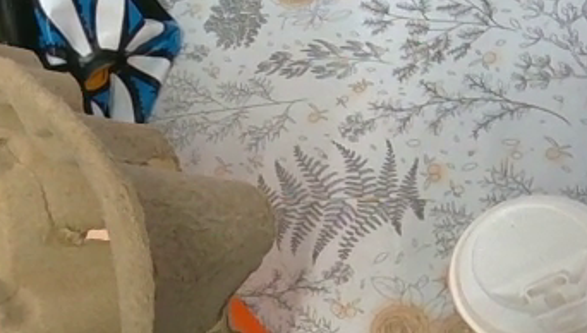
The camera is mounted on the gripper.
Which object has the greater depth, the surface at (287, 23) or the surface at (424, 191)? The surface at (287, 23)
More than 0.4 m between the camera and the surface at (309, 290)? Yes
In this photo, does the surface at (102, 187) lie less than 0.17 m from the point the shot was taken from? Yes
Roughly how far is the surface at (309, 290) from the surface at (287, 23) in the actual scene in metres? 0.239 m
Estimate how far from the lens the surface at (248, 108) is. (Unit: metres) 0.655 m
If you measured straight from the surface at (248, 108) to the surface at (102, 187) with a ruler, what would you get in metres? 0.531 m
